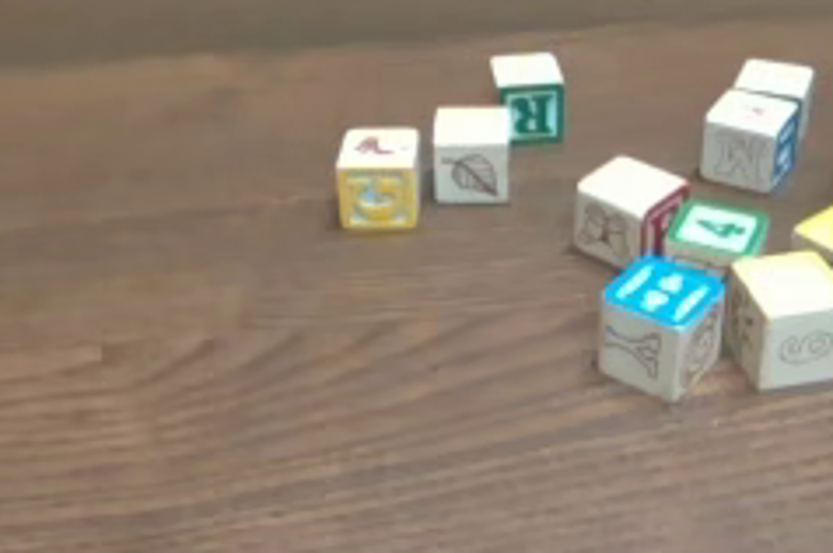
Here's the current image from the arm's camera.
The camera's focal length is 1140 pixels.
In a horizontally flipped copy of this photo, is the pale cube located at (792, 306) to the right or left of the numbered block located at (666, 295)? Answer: left
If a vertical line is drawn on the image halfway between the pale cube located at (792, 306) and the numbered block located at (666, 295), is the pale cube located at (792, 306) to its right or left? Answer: right
